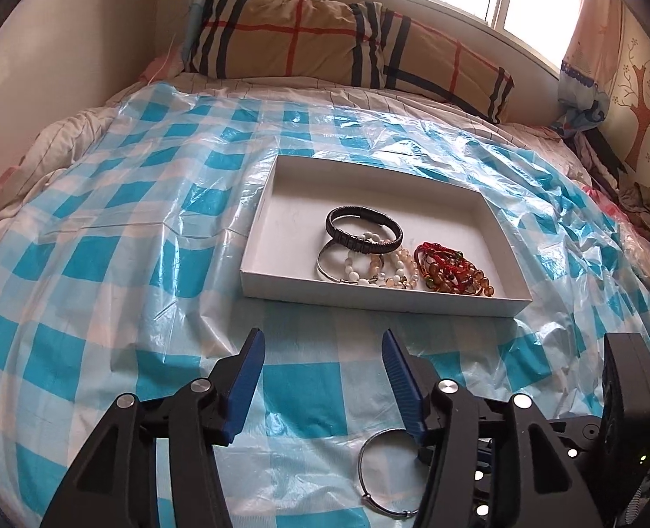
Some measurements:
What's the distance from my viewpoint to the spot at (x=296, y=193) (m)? 0.317 m.
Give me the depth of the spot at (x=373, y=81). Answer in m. 0.699 m.
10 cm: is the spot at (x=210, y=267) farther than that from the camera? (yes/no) Yes.
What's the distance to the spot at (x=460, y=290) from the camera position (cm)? 24.8 cm.
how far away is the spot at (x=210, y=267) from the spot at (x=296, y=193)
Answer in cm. 14.6 cm.
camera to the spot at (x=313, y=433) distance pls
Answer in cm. 15.5 cm.
